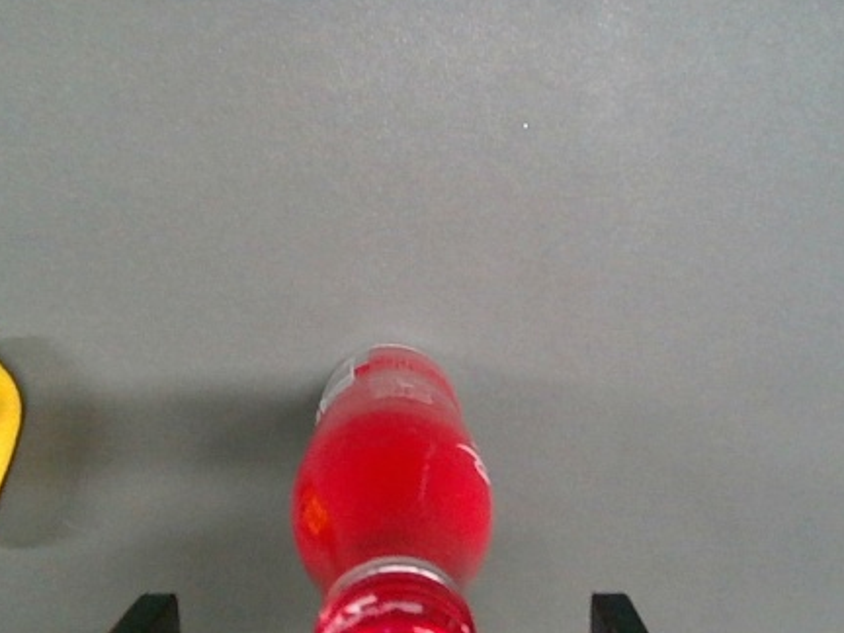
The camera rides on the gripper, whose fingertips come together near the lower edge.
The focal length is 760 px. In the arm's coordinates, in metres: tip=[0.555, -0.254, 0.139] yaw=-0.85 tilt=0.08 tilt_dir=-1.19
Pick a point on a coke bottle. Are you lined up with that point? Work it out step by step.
Coke bottle: pixel (389, 540)
Spot straight below the gripper: (375, 613)
Error right in the image ≈ 0.003 m
Error up in the image ≈ 0.019 m
Image right, in the arm's axes = (cos(yaw), sin(yaw)) = (cos(-0.85), sin(-0.85)) = (0.660, -0.751)
Image up, in the arm's axes = (-sin(yaw), cos(yaw)) = (0.751, 0.660)
Move = error right × image right + error up × image up = 0.003 × (0.660, -0.751) + 0.019 × (0.751, 0.660) = (0.016, 0.010) m
Target = tip + move = (0.555, -0.254) + (0.016, 0.010) = (0.571, -0.244) m
Distance to move = √(0.016² + 0.010²) = 0.019 m
Lined up (within 0.02 m)? 0.019 < 0.02, so yes
